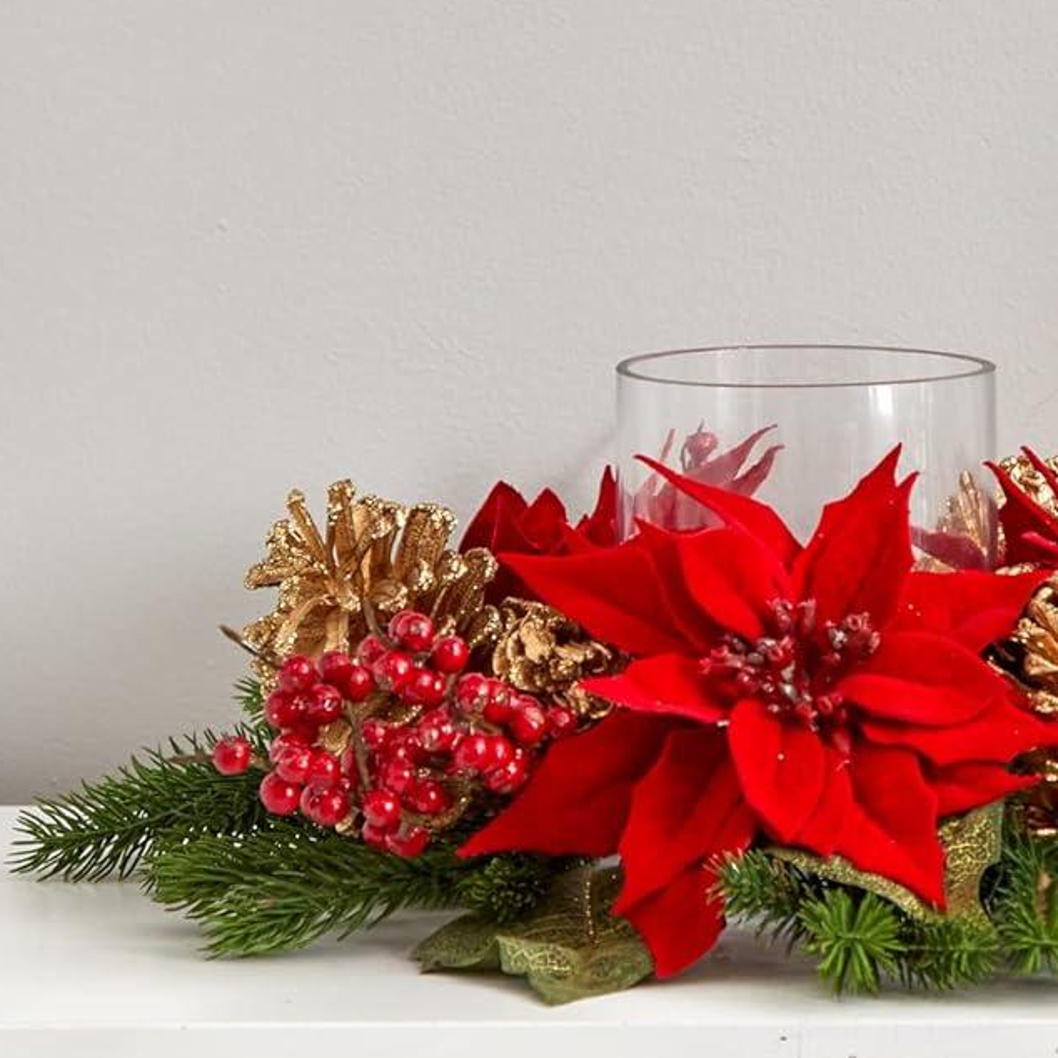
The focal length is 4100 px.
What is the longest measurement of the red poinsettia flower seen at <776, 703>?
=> 17.4 centimetres.
